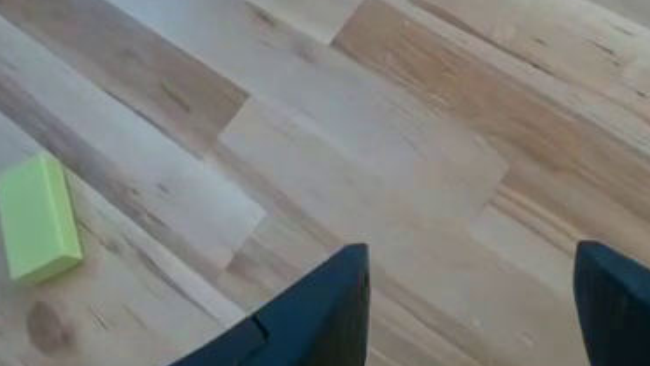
**Question:** Along the camera's optical axis, how much farther is the spot at pixel (62, 32) than the spot at pixel (375, 177)? Spell it out.
**Answer:** ninety-three millimetres

**Question:** If I'm looking through this camera, how far away is the spot at pixel (424, 20)? Spell it out.
**Answer:** two hundred ninety-five millimetres

**Question:** In terms of depth, which comes first from the camera: the spot at pixel (444, 62) or the spot at pixel (477, 328)?
**Answer:** the spot at pixel (477, 328)

